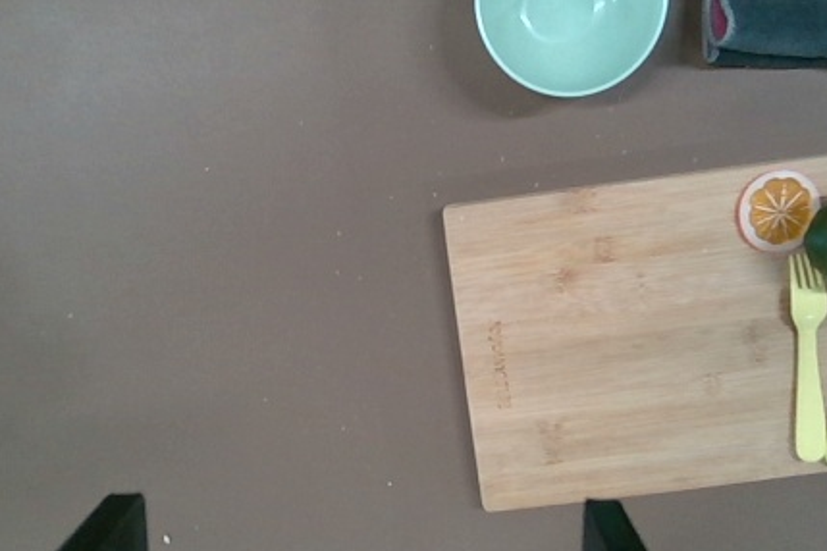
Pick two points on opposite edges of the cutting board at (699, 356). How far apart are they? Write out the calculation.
Real size ~ 23.7 cm
Endpoints: (676, 176), (716, 484)
Apparent size = sqrt((716 - 676)**2 + (484 - 176)**2) = 311 px
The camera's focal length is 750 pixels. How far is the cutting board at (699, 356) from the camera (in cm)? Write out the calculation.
Depth = focal length * real size / apparent size = 750 * 23.7 / 311 = 57.2 cm
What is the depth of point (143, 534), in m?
0.157
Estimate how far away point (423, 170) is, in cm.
53.9
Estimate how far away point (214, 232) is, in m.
0.552
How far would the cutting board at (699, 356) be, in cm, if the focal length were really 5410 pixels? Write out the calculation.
Depth = focal length * real size / apparent size = 5410 * 23.7 / 311 = 412.3 cm
